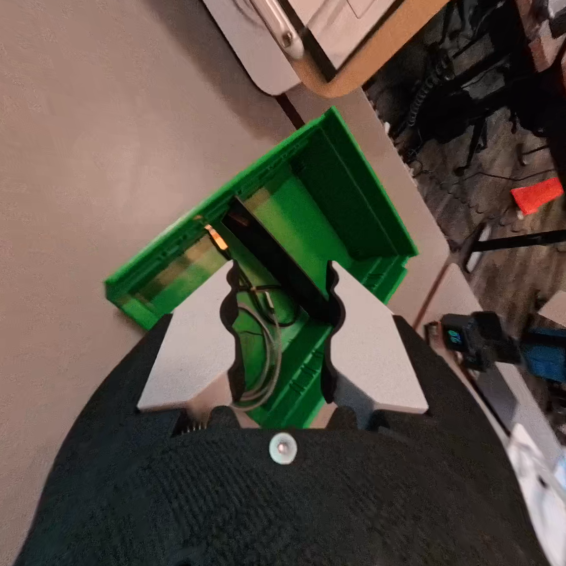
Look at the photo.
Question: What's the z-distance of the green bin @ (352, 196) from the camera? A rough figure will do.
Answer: roughly 32cm

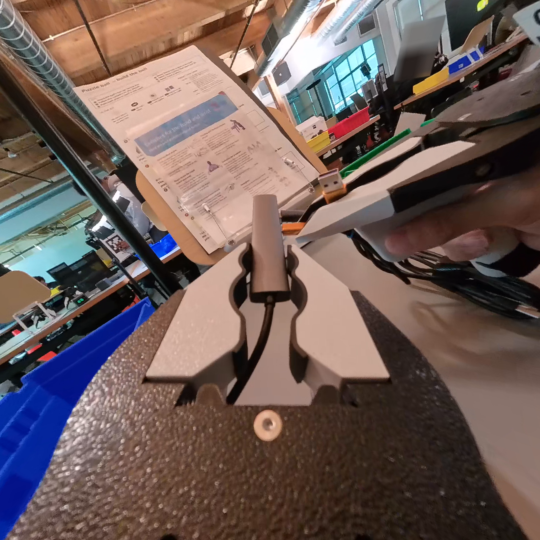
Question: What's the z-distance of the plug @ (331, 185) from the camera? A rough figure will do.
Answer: roughly 15cm

